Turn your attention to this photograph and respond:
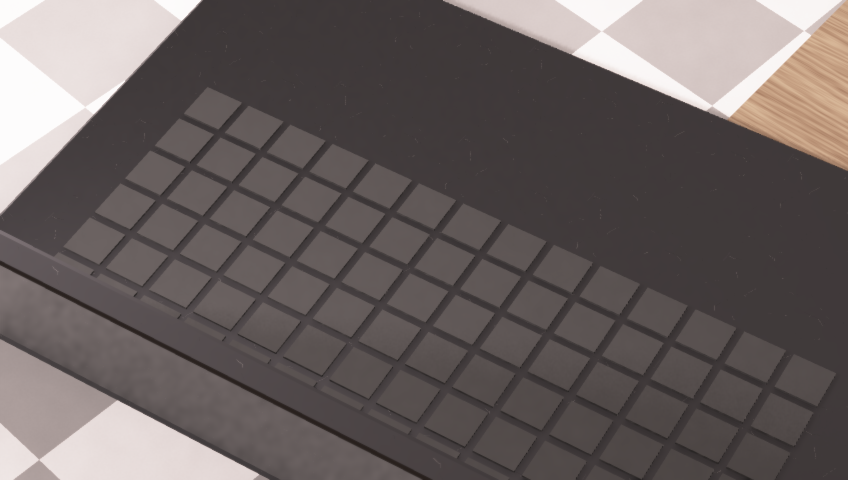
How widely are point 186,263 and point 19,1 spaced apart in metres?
0.169

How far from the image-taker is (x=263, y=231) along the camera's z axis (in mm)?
768

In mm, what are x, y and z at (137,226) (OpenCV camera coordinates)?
(-105, -5, 771)

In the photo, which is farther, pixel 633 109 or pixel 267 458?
pixel 633 109

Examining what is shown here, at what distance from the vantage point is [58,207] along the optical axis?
2.548 feet

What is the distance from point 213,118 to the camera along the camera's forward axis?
0.803m

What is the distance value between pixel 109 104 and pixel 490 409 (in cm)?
20.1

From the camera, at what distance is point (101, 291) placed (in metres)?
0.522

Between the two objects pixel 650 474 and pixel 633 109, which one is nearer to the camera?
pixel 650 474

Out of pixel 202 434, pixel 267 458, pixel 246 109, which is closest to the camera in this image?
pixel 267 458

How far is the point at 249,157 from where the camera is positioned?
79.1cm

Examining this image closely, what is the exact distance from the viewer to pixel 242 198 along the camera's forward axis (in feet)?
2.553

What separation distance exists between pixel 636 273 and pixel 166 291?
0.168m

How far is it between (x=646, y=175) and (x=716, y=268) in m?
0.049

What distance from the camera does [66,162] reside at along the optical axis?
79.1cm

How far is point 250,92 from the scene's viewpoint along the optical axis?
81.3 centimetres

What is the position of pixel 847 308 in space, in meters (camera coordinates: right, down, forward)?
(0.150, 0.024, 0.748)

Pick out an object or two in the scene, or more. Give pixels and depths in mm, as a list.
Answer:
- laptop (436, 258): 761 mm
